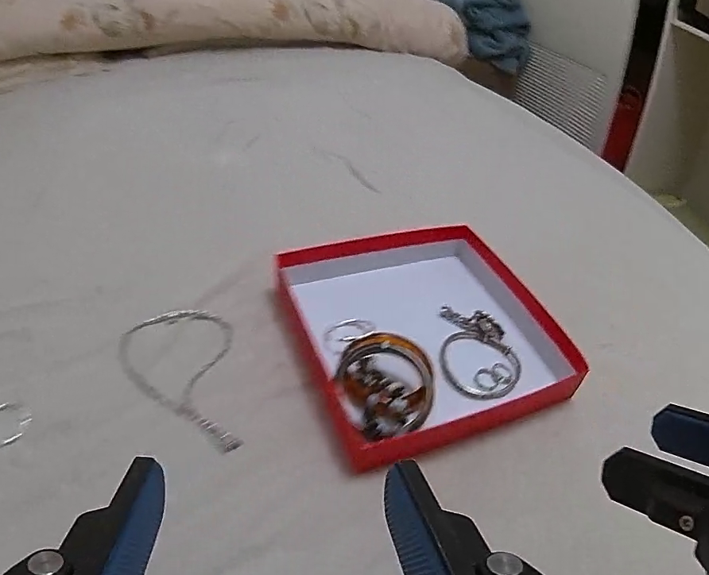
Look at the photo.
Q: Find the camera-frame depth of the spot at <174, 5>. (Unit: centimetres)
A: 106.8
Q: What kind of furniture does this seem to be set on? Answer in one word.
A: Bed
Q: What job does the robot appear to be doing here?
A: Sorting jewelry into a box
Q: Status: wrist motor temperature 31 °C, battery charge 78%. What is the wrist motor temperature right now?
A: 31 °C
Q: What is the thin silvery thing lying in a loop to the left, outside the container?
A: It looks like a silver chain necklace or bracelet.
